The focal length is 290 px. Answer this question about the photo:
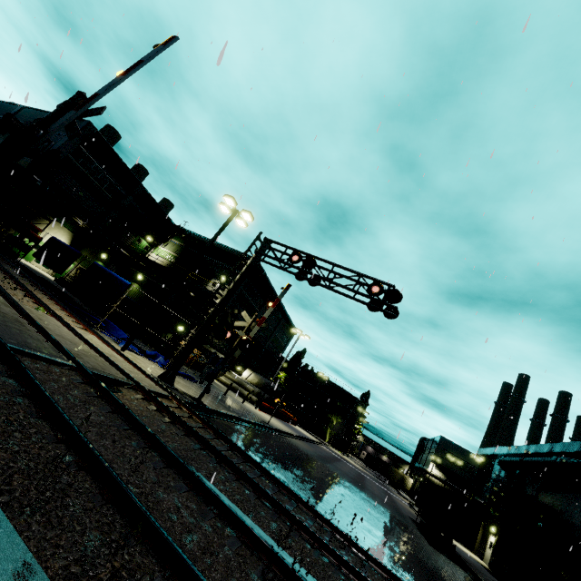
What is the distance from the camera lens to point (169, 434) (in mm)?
8086

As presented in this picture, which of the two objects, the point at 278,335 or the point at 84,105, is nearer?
the point at 84,105

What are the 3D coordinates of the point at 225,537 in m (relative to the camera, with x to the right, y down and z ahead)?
(-1.09, 4.16, 4.89)

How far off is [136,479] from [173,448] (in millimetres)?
2851

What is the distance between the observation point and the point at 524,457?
2488cm

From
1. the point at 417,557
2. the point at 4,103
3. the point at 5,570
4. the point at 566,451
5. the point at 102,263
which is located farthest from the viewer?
the point at 4,103

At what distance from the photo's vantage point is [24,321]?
8.80m

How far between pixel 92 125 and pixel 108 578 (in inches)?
1550

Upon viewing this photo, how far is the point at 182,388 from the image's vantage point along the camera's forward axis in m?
14.8

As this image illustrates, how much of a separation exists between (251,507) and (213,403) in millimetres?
10679

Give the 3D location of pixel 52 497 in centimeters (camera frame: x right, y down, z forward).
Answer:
(-286, 248, 349)

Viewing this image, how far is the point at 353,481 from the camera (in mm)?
26719

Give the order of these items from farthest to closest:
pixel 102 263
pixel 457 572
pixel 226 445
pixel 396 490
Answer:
pixel 396 490
pixel 102 263
pixel 457 572
pixel 226 445

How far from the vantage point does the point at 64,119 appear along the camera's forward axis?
18.8ft

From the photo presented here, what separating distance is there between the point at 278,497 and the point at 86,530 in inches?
262

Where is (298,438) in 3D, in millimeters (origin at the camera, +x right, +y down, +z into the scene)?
(852, 16382, 32062)

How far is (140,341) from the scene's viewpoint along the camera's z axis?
992 inches

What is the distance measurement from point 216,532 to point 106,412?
3632 millimetres

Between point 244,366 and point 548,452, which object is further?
point 244,366

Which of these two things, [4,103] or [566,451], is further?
[4,103]

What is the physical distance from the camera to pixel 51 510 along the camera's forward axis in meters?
3.32

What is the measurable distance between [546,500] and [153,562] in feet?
105

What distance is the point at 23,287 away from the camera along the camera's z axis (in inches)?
528
